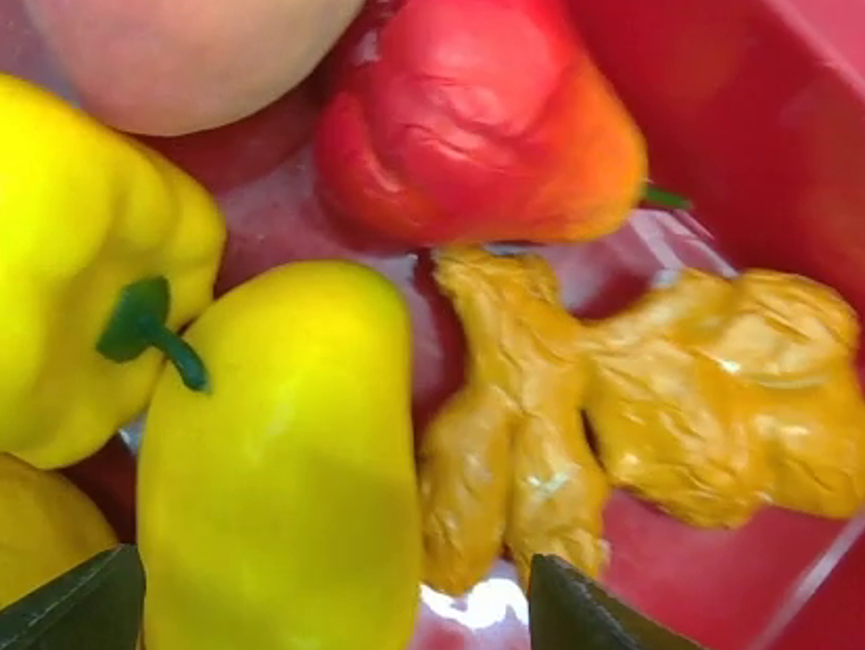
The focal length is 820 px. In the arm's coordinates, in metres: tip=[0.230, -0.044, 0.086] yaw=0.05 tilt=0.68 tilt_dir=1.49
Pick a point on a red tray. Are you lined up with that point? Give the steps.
Red tray: at (834, 164)
Going straight down, the gripper lands at: (327, 550)
Error right in the image ~ 0.101 m
Error up in the image ~ 0.076 m
Image right, in the arm's axes = (cos(yaw), sin(yaw)) = (cos(0.05), sin(0.05)) = (0.999, 0.050)
Image up, in the arm's axes = (-sin(yaw), cos(yaw)) = (-0.050, 0.999)
Move = error right * image right + error up * image up = 0.101 * (0.999, 0.050) + 0.076 * (-0.050, 0.999) = (0.097, 0.081) m
New position = tip + move = (0.230, -0.044) + (0.097, 0.081) = (0.327, 0.037) m
Distance to move = sqrt(0.097**2 + 0.081**2) = 0.126 m
Lined up (within 0.02 m)? 0.126 >= 0.02, so no
